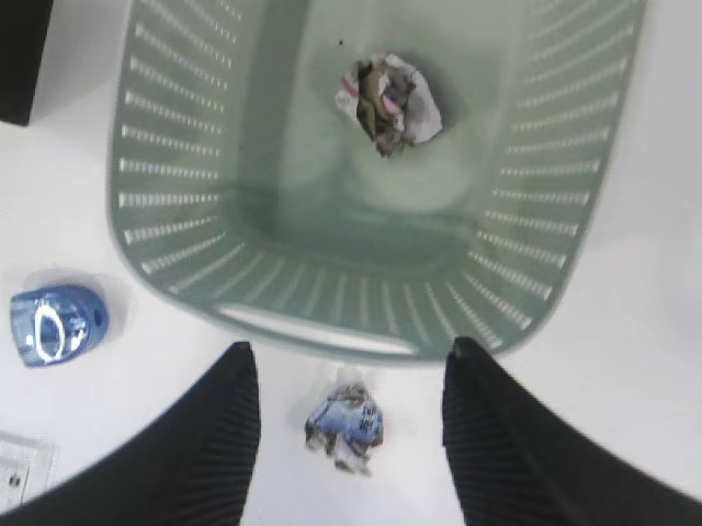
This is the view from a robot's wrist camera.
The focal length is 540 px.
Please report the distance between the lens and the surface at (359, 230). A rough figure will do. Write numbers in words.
twenty-six centimetres

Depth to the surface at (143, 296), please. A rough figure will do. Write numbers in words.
twenty-seven centimetres

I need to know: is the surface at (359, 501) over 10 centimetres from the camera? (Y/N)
Y

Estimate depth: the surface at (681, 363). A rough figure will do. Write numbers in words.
twenty-six centimetres

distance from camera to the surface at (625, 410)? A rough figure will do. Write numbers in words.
twenty-seven centimetres

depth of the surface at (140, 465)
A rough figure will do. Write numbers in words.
seven centimetres

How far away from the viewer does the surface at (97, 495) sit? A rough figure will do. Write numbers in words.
seven centimetres

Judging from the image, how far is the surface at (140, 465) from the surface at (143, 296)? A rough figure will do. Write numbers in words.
twenty-one centimetres

